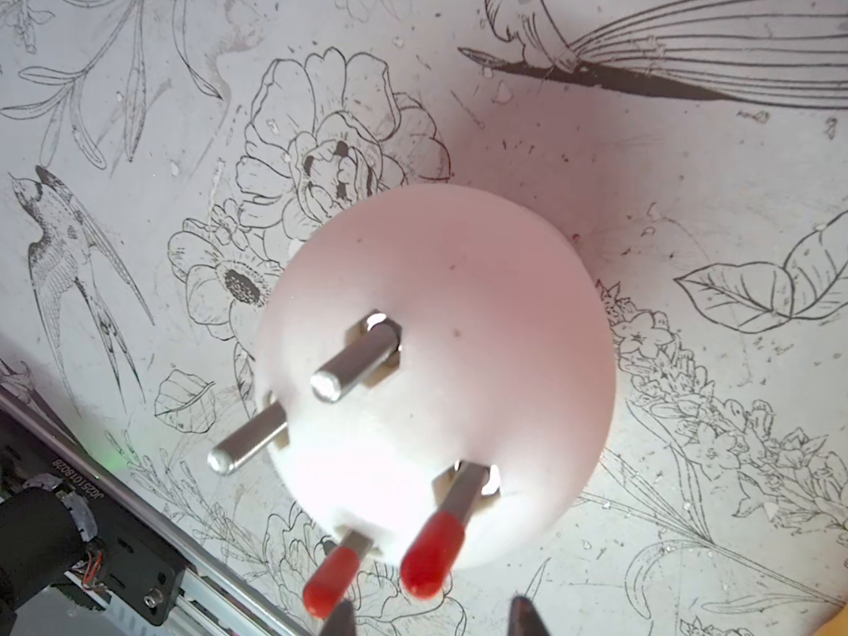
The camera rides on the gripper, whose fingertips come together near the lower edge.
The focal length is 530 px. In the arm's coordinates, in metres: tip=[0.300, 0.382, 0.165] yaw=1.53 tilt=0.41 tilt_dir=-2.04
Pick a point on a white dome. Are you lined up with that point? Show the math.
White dome: at (446, 326)
Going straight down, the gripper lands at: (459, 575)
Error right in the image ~ -0.015 m
Error up in the image ~ 0.039 m
Image right, in the arm's axes = (cos(yaw), sin(yaw)) = (cos(1.53), sin(1.53)) = (0.041, 0.999)
Image up, in the arm's axes = (-sin(yaw), cos(yaw)) = (-0.999, 0.041)
Move = error right * image right + error up * image up = -0.015 * (0.041, 0.999) + 0.039 * (-0.999, 0.041) = (-0.040, -0.013) m
Target = tip + move = (0.300, 0.382) + (-0.040, -0.013) = (0.260, 0.369) m
Distance to move = sqrt((-0.040)**2 + (-0.013)**2) = 0.042 m
Lined up (within 0.02 m)? 0.042 >= 0.02, so no
